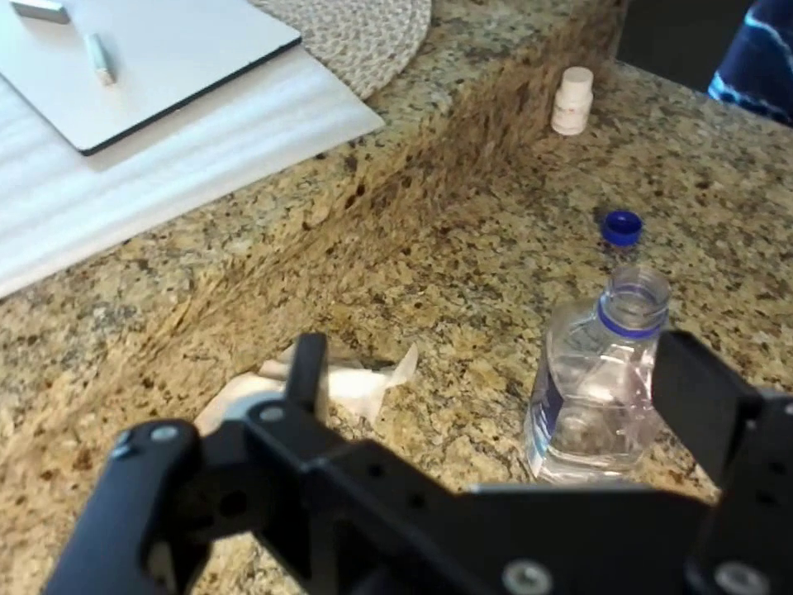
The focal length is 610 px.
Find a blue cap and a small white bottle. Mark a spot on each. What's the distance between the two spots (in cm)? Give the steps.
Blue cap: pixel (623, 229), depth ≈ 50.9 cm
Small white bottle: pixel (572, 103), depth ≈ 56.8 cm
Offset across the image ≈ 12.7 cm
Depth offset = 56.8 - 50.9 = 5.9 cm
Distance = √(offset across the image² + depth offset²) = √(12.7² + 5.9²) = 14.0 cm
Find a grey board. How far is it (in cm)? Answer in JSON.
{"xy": [156, 58], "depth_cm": 48.8}
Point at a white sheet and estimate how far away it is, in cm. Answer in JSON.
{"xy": [97, 206], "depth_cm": 38.7}
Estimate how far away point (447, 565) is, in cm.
7.1
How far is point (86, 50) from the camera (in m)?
0.503
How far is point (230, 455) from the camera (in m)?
0.112
